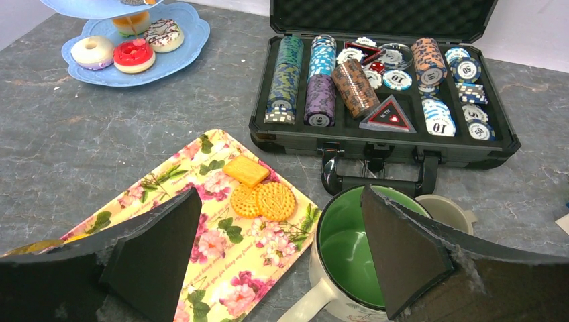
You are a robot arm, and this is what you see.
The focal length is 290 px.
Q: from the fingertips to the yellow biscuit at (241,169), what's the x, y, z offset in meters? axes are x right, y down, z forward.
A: (-0.051, -0.007, 0.222)
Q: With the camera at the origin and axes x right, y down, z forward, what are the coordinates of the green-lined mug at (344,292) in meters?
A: (0.044, 0.094, 0.209)
